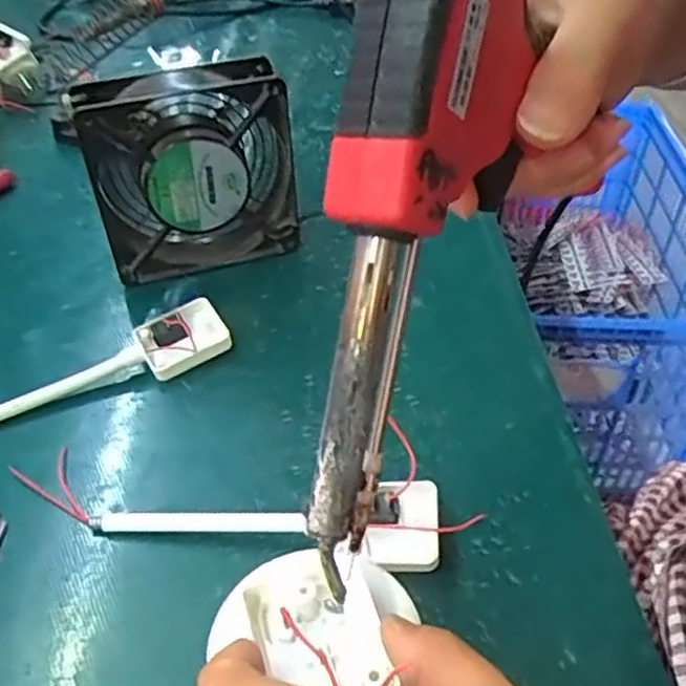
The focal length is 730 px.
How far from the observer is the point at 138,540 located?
33.1cm

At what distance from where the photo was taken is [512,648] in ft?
0.944

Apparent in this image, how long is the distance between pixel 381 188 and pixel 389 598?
13.1 centimetres

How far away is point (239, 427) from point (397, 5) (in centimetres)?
24.2

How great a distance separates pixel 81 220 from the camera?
0.528 meters

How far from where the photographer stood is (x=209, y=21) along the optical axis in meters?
0.787

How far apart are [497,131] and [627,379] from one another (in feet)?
2.616

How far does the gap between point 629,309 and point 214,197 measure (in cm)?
96.9

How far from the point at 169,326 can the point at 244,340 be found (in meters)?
0.044

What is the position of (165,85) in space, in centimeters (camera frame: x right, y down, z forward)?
(-10.2, -14.8, 41.7)

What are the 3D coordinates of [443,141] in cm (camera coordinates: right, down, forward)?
(2.6, -5.3, 19.0)

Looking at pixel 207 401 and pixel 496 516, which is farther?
pixel 207 401

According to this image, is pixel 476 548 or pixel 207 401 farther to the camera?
pixel 207 401

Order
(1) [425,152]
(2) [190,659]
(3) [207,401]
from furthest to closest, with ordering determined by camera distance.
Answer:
(3) [207,401] > (2) [190,659] > (1) [425,152]

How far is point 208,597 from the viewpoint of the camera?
310 millimetres

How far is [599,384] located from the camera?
3.142 ft

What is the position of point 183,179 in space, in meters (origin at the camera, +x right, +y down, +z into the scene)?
(-0.095, -0.097, 0.433)

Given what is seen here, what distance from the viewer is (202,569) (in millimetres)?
321

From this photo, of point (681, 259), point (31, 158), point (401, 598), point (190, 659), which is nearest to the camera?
point (401, 598)

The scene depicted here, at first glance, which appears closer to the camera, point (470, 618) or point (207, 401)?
point (470, 618)

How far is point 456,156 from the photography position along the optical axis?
0.198 meters

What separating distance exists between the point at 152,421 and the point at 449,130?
24.8 cm

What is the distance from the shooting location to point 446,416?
0.377 metres
